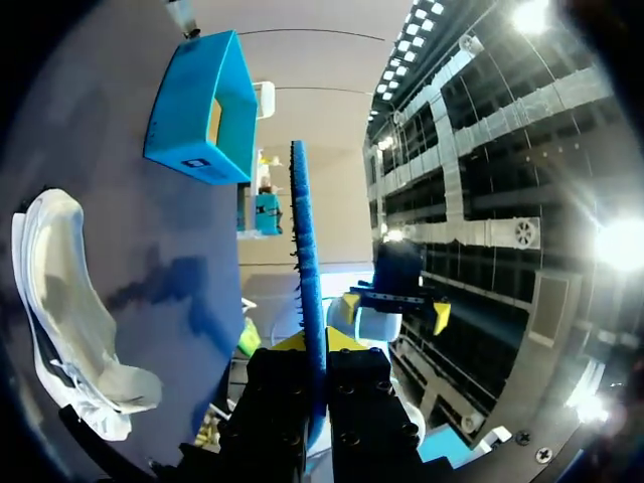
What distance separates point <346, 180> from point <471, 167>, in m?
3.27
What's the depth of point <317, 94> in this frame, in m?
1.92
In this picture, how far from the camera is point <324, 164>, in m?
2.50
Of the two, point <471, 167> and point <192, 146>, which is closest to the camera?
point <192, 146>
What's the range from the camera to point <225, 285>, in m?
0.76
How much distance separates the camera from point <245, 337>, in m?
1.69
